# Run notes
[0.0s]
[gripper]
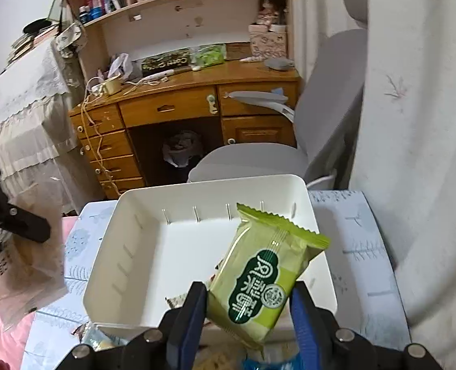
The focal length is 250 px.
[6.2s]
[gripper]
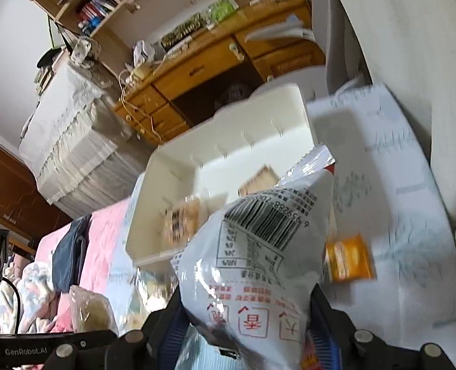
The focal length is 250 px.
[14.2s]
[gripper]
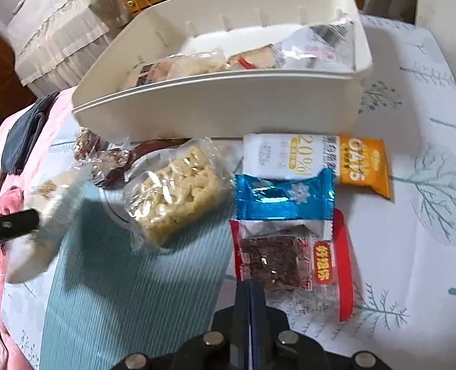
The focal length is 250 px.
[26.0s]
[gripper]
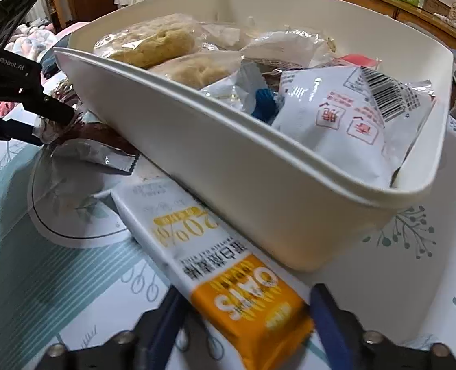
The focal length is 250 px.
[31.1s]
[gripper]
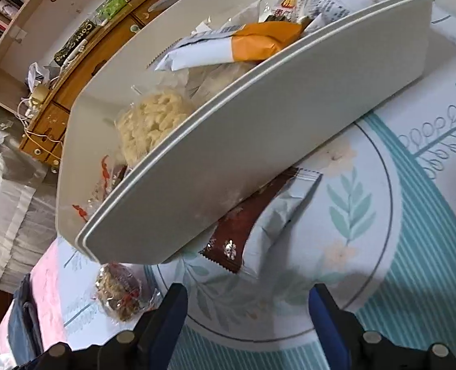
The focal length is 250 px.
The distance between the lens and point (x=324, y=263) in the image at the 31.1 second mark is 14cm.
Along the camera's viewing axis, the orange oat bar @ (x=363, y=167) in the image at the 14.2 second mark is 17cm out.
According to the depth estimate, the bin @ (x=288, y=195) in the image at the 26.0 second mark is 7cm from the camera.
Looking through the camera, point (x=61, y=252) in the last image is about 32cm away.
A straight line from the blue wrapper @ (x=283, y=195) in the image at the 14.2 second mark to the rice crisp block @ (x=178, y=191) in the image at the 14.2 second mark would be 9cm long.
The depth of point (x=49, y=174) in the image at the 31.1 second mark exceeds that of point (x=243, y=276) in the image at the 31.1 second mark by 98cm.
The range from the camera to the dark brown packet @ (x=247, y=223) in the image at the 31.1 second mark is 15cm.
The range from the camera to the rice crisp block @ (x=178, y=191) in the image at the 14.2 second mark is 21cm.
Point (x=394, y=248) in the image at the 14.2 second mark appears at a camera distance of 15cm.
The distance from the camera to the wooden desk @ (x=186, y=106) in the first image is 109cm.
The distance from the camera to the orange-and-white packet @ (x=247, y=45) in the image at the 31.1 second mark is 15cm.
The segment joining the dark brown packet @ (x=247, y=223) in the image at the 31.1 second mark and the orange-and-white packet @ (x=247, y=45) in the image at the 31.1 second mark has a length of 12cm.
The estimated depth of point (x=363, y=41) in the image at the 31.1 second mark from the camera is 10cm.
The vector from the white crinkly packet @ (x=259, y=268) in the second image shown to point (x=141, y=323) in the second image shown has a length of 34cm.
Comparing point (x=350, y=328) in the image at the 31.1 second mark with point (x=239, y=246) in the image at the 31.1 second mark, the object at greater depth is point (x=239, y=246) in the image at the 31.1 second mark.
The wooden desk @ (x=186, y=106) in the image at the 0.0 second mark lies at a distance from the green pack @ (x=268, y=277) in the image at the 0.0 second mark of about 108cm.
